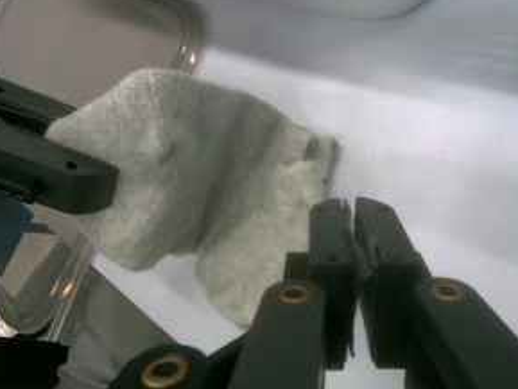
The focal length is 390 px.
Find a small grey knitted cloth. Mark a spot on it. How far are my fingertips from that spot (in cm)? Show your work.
Where the fingertips would meet: pixel (343, 227), depth ≈ 11.2 cm
Small grey knitted cloth: pixel (224, 169), depth ≈ 15.4 cm
Ahead = object depth − fingertip depth = 15.4 − 11.2 = 4.2 cm
Right of the fingertips ≈ -4.3 cm
Down from the fingertips ≈ -2.0 cm
Distance = √(ahead² + right² + down²) = √(4.2² + (-4.3)² + (-2.0)²) = 6.3 cm
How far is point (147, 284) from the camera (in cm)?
20.7
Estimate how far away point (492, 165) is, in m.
0.139
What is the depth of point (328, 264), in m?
0.075
